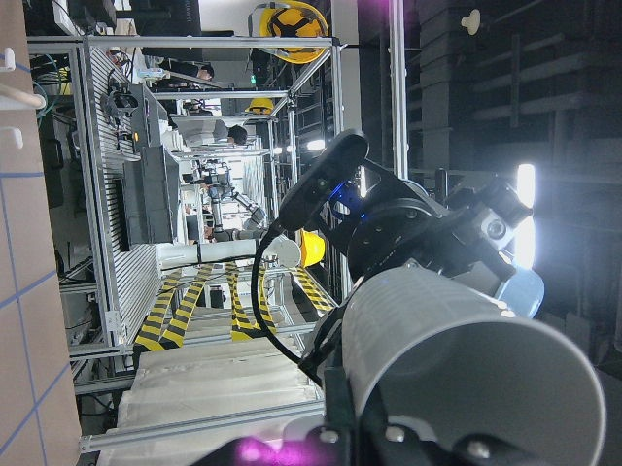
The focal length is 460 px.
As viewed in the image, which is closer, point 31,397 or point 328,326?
point 328,326

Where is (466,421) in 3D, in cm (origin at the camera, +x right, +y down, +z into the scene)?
(6.7, 8.7, 20.8)

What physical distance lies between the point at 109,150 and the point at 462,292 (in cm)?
192.9

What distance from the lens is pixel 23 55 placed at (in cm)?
104.9

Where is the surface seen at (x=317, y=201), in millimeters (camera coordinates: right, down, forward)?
(-1, -23, 336)

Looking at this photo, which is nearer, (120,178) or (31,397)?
(31,397)

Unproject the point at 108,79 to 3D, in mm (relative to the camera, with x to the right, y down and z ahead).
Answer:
(-867, -633, 1870)

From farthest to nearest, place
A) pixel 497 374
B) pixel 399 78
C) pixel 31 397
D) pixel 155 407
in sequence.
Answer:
pixel 155 407 > pixel 399 78 > pixel 31 397 > pixel 497 374

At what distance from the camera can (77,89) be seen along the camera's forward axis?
5.318ft

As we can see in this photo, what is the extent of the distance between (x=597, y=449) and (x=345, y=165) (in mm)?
222

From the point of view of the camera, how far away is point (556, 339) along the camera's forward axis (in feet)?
0.520

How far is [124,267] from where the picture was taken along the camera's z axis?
75.92 inches

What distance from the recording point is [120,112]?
1.918 meters

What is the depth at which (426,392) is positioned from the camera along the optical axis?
22.4 centimetres

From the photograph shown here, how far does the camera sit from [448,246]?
0.835 feet

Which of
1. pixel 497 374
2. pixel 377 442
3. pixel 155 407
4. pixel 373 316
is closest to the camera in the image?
pixel 377 442

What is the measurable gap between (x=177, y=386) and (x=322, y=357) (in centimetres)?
215.2

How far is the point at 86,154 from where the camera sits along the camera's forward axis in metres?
1.661

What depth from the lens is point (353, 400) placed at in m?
0.138

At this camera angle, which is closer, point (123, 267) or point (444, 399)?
point (444, 399)

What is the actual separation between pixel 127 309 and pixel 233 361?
2.109 feet

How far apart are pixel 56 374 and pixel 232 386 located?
111.6 cm

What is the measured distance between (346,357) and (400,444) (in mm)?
58
